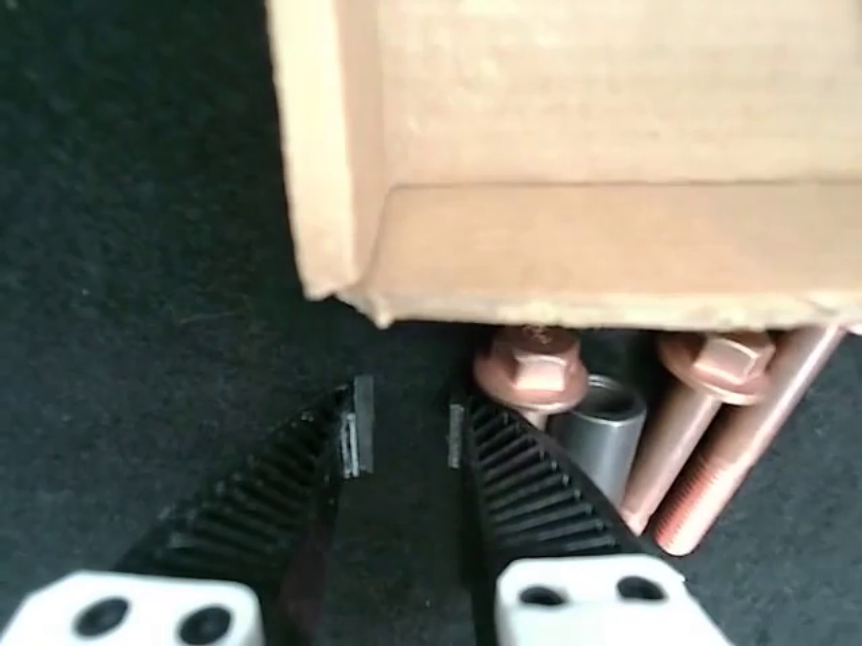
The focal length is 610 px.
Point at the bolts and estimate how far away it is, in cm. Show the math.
Location: (542, 368)
Edges: (473, 371), (587, 371)
Size in the image = 587 − 473 = 114 px
Actual size ≈ 2.1 cm
Depth = focal length × actual size / size in the image = 610 × 2.1 / 114 = 11.2 cm
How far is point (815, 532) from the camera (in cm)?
15.0
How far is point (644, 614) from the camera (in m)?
0.07
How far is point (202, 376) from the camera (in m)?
0.13
